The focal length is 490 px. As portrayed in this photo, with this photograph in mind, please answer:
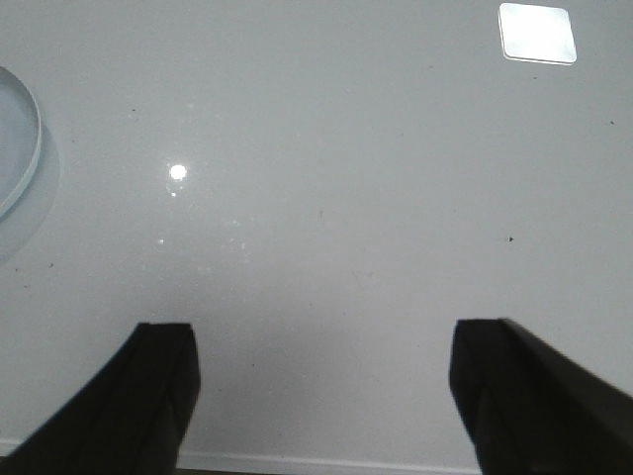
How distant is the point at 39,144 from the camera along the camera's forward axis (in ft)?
1.232

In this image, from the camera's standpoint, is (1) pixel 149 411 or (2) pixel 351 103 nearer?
(1) pixel 149 411

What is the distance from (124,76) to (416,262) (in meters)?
0.298

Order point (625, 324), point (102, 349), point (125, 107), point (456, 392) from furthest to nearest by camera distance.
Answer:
point (125, 107), point (625, 324), point (102, 349), point (456, 392)

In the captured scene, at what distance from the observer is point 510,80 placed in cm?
46.1

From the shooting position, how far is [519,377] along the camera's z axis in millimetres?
91

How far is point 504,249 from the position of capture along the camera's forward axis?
38.3cm

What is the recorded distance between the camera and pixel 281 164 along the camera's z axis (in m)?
0.402

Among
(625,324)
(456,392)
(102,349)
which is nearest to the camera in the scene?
(456,392)

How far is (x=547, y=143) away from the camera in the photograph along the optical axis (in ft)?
1.417

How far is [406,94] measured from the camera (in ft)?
1.458

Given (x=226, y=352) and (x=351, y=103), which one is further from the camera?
(x=351, y=103)

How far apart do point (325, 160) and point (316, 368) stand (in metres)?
0.169

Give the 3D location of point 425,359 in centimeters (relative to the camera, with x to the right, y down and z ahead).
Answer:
(7.9, 9.3, 34.1)

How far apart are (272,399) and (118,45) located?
339 millimetres

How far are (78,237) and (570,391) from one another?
0.355 metres

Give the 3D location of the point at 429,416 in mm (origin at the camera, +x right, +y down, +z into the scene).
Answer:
(77, 126, 325)

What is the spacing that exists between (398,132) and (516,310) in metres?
0.175

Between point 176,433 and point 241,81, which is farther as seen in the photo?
point 241,81

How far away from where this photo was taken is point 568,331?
358mm

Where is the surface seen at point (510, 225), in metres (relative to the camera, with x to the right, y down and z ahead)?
(0.159, -0.001, 0.393)

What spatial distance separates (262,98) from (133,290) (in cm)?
19.7

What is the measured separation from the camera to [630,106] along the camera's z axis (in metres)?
0.457
